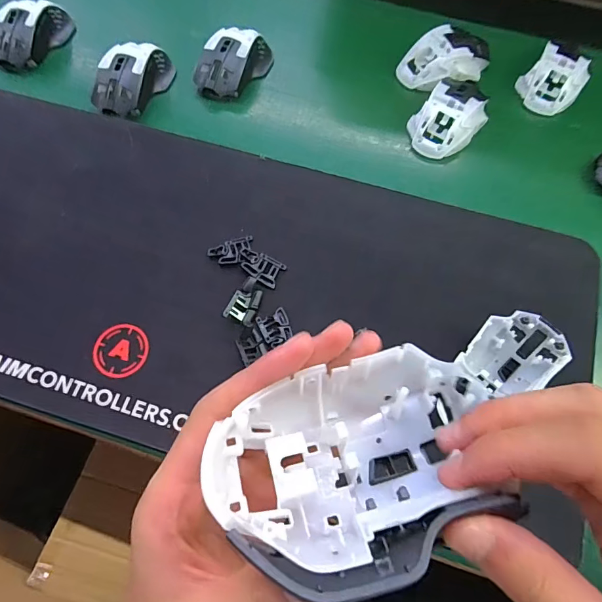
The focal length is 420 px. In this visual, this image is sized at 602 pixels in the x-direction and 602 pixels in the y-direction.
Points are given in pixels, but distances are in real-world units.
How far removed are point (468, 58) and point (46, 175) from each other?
0.489 m

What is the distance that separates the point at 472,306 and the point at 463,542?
0.278 metres

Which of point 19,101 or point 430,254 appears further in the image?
point 19,101

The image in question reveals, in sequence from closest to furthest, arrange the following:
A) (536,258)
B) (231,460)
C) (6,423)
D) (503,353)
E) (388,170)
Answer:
1. (231,460)
2. (503,353)
3. (536,258)
4. (388,170)
5. (6,423)

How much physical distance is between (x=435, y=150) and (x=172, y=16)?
85.4cm

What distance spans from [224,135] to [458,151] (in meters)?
0.259

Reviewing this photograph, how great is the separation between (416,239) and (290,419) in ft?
0.965

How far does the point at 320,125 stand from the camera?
1.555 feet

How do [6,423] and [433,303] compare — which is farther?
[6,423]

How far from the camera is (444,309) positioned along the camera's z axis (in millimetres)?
383

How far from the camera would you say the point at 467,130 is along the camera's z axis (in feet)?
1.477

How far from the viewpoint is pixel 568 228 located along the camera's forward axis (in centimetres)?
42.4

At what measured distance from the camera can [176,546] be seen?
154 millimetres

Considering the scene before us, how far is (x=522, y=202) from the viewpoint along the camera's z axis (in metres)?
0.434

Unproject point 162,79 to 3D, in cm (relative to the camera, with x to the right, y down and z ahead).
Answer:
(-16.4, -26.2, 49.1)

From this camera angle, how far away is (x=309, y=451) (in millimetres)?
174

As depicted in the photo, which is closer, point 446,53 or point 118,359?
point 118,359

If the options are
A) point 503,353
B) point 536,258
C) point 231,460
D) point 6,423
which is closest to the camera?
point 231,460

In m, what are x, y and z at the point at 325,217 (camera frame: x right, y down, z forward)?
(0.025, -0.085, 0.426)

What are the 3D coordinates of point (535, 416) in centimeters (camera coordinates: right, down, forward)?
(8.1, 4.0, 14.4)

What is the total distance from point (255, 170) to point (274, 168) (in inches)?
0.82

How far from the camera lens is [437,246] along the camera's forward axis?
0.412 metres

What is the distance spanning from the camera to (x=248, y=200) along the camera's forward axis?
0.422m
